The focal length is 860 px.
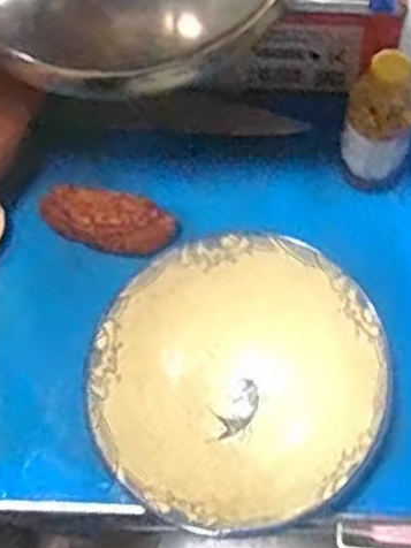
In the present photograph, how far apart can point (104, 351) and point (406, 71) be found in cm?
28.2

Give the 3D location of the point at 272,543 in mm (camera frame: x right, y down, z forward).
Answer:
(107, 421, 1382)

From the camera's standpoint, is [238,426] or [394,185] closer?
[238,426]

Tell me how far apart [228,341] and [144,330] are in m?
0.06

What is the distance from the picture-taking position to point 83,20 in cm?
76.6

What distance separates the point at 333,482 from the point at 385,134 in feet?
0.81

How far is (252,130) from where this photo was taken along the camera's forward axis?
2.393 ft

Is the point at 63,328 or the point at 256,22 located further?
the point at 63,328

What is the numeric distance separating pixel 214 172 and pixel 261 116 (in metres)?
0.06

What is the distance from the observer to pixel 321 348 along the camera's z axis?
1.989ft

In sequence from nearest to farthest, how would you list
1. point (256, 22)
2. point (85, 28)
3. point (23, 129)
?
point (256, 22)
point (23, 129)
point (85, 28)

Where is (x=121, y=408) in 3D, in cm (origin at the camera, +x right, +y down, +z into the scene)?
(-6.1, 9.8, 65.3)

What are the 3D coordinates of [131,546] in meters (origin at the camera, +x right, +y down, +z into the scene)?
(-0.112, 0.425, 1.411)

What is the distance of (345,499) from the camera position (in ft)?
2.07

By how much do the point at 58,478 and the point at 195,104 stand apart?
317 millimetres

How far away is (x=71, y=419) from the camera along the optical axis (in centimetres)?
66.7

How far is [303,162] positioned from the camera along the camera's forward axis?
71.5cm

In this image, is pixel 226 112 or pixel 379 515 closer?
pixel 379 515

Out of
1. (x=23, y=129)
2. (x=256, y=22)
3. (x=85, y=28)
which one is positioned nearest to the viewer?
(x=256, y=22)

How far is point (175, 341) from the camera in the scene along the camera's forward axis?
643 mm

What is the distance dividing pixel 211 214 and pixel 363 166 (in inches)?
5.38

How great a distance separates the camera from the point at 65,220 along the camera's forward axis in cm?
68.2

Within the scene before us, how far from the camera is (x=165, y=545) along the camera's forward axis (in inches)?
55.68
